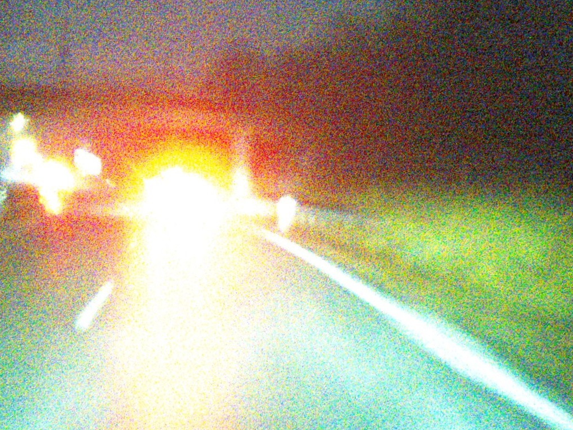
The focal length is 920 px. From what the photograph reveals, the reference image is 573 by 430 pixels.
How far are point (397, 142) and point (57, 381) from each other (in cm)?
2901

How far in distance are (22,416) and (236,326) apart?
410cm

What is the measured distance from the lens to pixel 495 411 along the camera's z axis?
21.9ft

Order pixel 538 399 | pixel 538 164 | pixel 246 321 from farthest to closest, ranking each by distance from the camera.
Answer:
pixel 538 164
pixel 246 321
pixel 538 399

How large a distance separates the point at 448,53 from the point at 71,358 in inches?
901

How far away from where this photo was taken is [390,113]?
35.6 metres

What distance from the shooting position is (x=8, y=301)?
11.8 meters

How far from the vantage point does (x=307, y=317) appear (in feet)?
35.3

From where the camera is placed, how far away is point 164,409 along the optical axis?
6298mm

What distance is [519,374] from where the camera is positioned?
7.57m

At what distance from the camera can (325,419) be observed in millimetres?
6189

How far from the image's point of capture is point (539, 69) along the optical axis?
72.2 ft

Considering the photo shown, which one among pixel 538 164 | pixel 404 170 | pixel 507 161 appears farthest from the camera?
pixel 404 170

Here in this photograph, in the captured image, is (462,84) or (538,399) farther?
(462,84)

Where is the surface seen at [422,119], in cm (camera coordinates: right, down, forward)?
(497, -332, 3380)

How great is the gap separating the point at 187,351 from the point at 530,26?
54.5 ft

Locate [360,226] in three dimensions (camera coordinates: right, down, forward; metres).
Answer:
(2.24, 0.32, 28.07)

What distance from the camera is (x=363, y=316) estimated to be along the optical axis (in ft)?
35.8

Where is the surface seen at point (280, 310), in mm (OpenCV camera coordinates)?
(-72, 1140, 11602)

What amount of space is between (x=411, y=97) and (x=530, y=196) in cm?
1375

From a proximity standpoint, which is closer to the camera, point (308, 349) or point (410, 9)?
point (308, 349)

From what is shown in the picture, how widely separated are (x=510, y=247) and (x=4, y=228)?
56.1ft
